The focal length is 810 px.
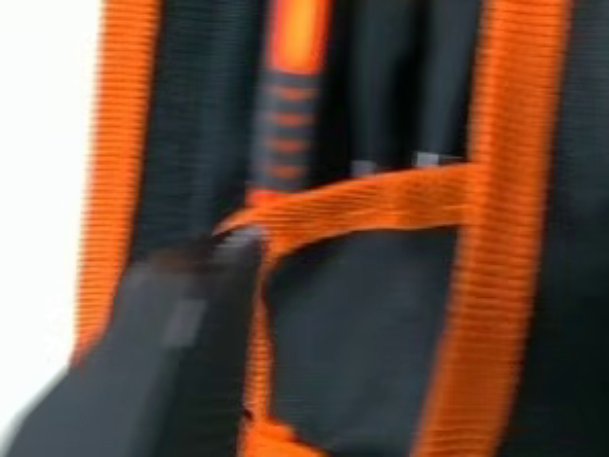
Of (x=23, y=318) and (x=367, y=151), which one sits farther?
(x=23, y=318)

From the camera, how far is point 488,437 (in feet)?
0.335

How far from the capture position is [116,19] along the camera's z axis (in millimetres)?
153

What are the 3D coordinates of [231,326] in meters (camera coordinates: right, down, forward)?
(-0.007, 0.010, 0.082)

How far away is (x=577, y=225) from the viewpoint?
0.317ft

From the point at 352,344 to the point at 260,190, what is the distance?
3.2 centimetres

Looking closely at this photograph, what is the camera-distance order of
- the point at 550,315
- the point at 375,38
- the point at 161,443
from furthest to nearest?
the point at 375,38 > the point at 550,315 > the point at 161,443

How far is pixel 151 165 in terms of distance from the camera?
156mm

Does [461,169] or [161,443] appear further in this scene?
[461,169]

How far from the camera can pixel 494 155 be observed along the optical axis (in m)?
0.104

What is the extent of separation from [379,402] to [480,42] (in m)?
0.055

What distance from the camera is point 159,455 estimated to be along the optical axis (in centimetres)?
6.3

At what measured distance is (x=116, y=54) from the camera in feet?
0.505

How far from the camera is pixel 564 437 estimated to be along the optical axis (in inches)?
3.84

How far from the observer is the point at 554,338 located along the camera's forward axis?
0.323ft

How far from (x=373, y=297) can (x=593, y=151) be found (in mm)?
40

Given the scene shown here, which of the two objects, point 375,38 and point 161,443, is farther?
point 375,38

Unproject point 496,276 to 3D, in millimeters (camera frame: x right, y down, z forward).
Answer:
(24, 6, 99)

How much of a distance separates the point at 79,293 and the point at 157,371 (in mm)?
98

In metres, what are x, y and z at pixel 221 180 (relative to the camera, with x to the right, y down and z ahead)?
(-0.015, -0.009, 0.150)

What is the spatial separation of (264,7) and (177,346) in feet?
0.281

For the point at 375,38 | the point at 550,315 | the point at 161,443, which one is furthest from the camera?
the point at 375,38
